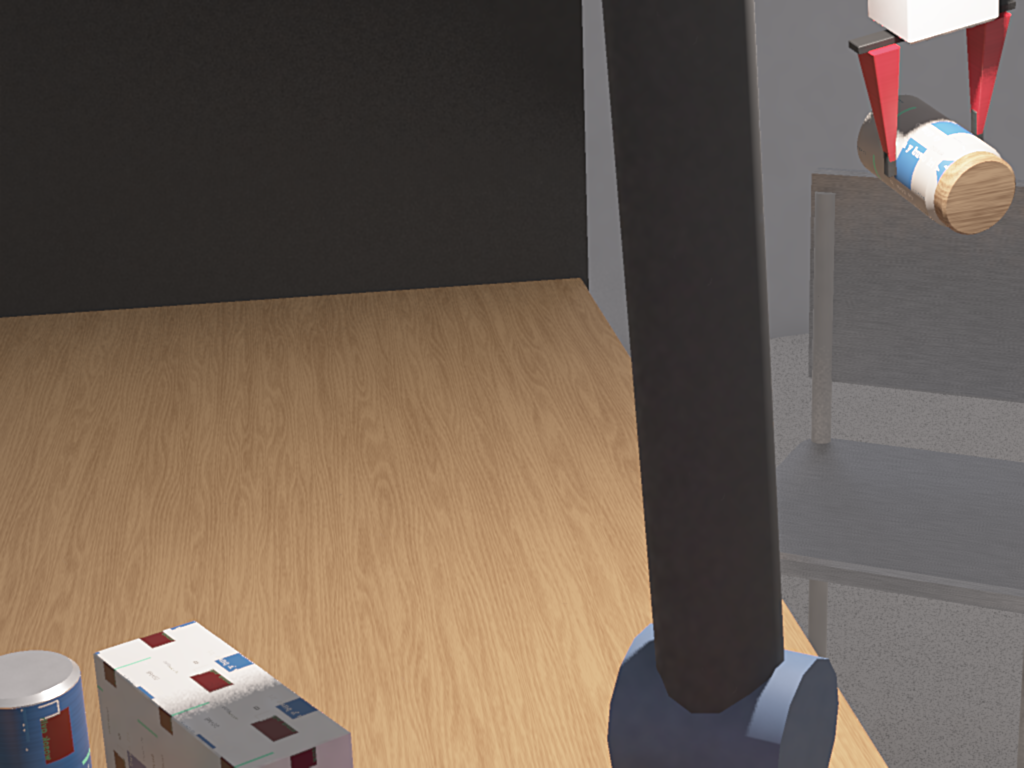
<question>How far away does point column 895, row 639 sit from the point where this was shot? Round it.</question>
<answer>3.0m</answer>
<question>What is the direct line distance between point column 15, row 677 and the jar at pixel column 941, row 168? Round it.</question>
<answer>0.7m</answer>
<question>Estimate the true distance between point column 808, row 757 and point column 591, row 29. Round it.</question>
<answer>3.3m</answer>
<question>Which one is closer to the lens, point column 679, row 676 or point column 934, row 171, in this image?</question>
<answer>Point column 679, row 676</answer>
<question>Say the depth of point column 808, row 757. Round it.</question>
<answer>1.1m</answer>
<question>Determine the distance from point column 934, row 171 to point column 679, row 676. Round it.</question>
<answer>0.4m</answer>
